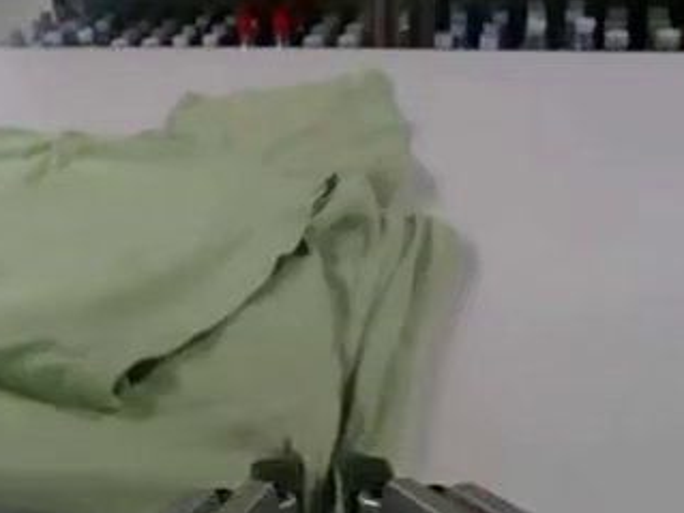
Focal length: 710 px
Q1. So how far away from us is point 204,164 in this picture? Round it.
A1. Point 204,164 sits 19 inches from the camera.

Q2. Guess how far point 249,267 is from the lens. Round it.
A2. The range from the camera to point 249,267 is 15 inches.

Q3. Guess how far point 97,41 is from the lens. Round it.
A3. Relative to the camera, point 97,41 sits at a depth of 61 inches.

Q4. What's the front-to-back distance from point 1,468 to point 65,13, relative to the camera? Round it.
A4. The offset in depth of point 65,13 relative to point 1,468 is 59 inches.

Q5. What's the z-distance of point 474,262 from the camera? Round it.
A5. The picture puts point 474,262 at a depth of 15 inches.

